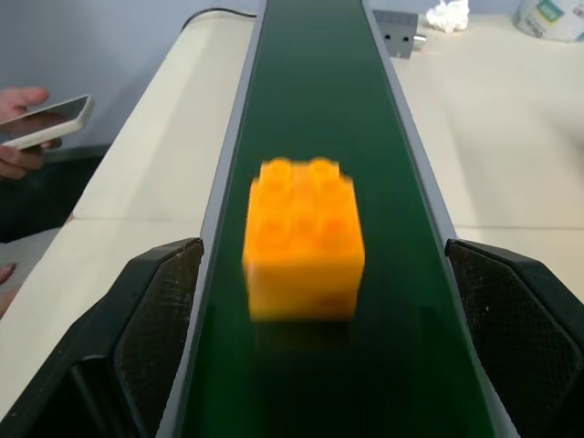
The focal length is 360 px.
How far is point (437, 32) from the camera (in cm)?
44.4
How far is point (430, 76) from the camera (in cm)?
36.9
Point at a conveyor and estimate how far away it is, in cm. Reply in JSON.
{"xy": [315, 81], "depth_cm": 20.0}
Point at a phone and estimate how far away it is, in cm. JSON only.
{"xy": [45, 122], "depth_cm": 41.3}
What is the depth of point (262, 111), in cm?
17.9
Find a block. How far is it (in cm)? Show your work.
Location: (303, 240)
Endpoints: (244, 240), (362, 239)
Size in the image = sqrt((362 - 244)^2 + (240 - 239)^2) = 118 px
Real size: about 3.0 cm
Depth = focal length * real size / size in the image = 360 * 3.0 / 118 = 9.2 cm
